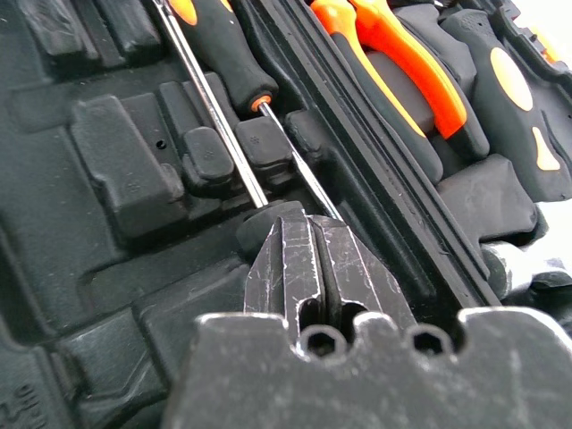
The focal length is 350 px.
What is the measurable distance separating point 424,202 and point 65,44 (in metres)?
0.140

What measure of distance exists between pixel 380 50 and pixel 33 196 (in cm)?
15.3

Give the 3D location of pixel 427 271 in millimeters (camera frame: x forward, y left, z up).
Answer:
(121, -50, -20)

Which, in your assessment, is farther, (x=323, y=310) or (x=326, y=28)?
(x=326, y=28)

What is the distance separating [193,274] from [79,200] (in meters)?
0.047

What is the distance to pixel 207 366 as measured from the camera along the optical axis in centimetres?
4.6

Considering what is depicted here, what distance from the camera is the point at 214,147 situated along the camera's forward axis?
0.118 metres

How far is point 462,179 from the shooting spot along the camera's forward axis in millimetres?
146

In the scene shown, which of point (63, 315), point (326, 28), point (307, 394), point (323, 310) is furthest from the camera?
point (326, 28)

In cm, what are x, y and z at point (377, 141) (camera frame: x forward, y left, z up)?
(13.3, -3.6, 2.6)

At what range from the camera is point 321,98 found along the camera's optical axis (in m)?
0.134

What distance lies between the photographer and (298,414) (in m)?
0.040

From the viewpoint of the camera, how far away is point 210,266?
0.362 ft

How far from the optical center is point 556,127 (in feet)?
0.569

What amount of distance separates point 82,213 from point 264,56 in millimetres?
90

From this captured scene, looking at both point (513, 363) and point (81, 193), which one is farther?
point (81, 193)

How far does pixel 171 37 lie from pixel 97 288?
0.326 ft

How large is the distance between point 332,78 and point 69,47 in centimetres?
9.8

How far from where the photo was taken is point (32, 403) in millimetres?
80

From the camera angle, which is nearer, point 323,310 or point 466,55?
point 323,310

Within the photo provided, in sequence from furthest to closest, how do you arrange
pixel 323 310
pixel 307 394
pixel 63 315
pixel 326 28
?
pixel 326 28 > pixel 63 315 > pixel 323 310 > pixel 307 394

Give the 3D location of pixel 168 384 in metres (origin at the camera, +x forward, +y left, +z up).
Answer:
(0.090, 0.029, -0.044)

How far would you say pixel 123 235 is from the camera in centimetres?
10.6
